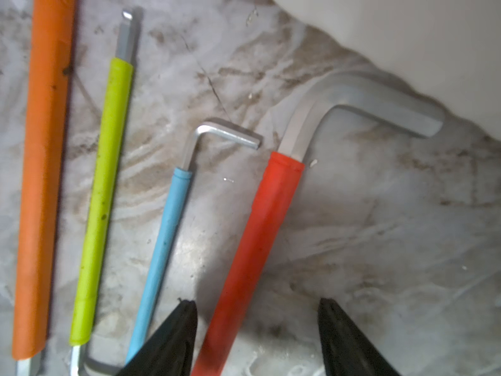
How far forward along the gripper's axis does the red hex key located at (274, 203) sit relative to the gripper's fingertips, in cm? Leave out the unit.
0.7
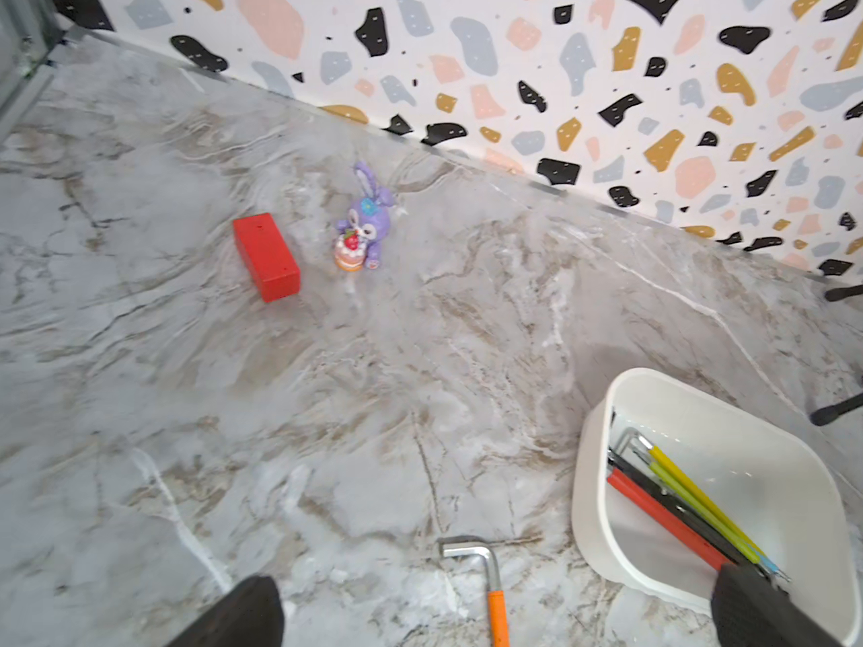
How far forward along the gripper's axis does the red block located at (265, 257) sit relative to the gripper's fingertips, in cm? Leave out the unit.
27.0
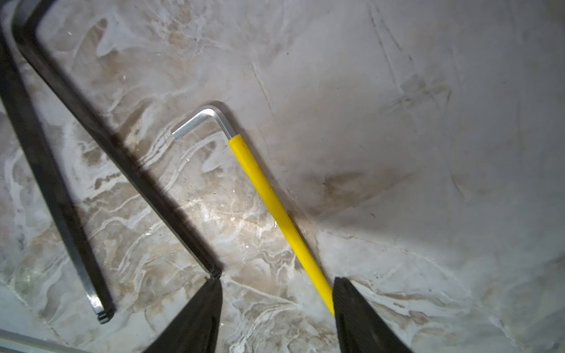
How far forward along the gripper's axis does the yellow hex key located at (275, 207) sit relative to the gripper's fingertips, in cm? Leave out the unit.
4.8
